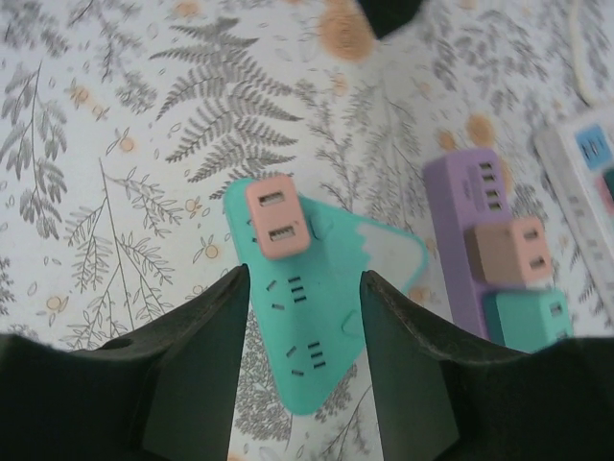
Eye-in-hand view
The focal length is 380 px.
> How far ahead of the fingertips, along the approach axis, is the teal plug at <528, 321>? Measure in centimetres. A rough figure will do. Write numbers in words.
three centimetres
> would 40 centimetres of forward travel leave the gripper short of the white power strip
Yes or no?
no
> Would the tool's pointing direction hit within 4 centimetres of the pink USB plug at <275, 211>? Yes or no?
yes
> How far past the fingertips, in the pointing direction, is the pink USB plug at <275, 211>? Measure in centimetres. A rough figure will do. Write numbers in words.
five centimetres
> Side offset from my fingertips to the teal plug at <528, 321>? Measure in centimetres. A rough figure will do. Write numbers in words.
right fourteen centimetres
